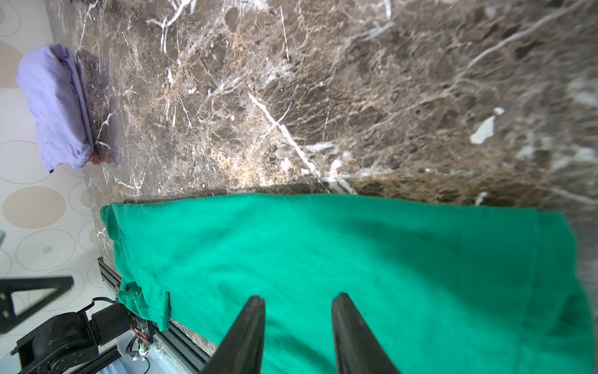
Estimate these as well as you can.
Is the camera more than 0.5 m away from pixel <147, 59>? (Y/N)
N
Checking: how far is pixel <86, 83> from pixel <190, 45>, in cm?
~40.6 cm
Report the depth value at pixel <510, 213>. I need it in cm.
~8.8 cm
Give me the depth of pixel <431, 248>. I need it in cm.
~10.7 cm
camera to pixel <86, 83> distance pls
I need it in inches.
~16.9 in
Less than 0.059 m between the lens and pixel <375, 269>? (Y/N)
N
